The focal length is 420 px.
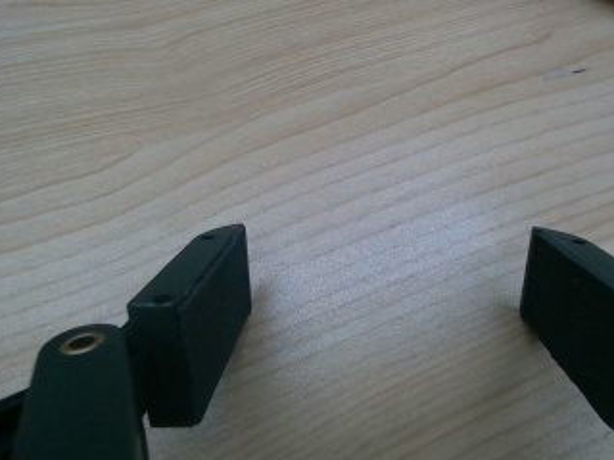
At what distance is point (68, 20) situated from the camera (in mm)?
170

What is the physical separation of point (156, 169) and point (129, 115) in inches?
1.02

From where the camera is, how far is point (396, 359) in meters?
0.10

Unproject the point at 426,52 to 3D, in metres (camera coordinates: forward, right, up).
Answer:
(0.151, 0.045, 0.066)

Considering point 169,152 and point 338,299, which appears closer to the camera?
point 338,299

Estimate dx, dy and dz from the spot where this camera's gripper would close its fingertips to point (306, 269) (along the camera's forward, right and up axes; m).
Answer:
(0.003, -0.021, -0.003)

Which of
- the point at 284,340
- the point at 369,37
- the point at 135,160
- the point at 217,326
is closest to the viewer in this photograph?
the point at 217,326

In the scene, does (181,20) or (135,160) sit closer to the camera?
(135,160)

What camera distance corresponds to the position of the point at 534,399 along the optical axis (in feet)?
0.31

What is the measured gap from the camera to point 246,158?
0.13 m

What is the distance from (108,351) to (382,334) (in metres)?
0.06

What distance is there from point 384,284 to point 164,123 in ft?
0.29

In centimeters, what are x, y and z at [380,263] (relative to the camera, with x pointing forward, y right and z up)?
(11.4, 2.1, -0.9)

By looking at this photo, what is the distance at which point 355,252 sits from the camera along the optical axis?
0.382 ft

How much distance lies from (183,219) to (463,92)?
10.2 centimetres

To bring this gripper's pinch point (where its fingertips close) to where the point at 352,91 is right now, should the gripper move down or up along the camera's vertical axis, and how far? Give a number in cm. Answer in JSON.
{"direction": "up", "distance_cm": 5.6}

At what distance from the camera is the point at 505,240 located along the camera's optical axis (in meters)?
0.11

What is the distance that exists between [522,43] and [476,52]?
0.77 inches

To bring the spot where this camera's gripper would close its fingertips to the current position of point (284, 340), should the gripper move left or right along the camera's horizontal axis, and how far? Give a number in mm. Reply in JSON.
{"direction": "left", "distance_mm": 26}

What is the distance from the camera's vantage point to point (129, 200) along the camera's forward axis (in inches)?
5.10

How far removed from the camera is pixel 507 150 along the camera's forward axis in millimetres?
128

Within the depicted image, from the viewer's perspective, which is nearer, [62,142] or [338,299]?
[338,299]

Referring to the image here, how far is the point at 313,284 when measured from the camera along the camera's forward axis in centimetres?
11.3

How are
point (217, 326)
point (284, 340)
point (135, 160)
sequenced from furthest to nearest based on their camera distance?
point (135, 160)
point (284, 340)
point (217, 326)

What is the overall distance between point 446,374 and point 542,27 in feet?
0.46

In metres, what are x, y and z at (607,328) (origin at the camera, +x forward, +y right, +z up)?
(0.061, 0.047, -0.016)

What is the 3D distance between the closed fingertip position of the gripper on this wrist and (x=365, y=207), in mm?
18
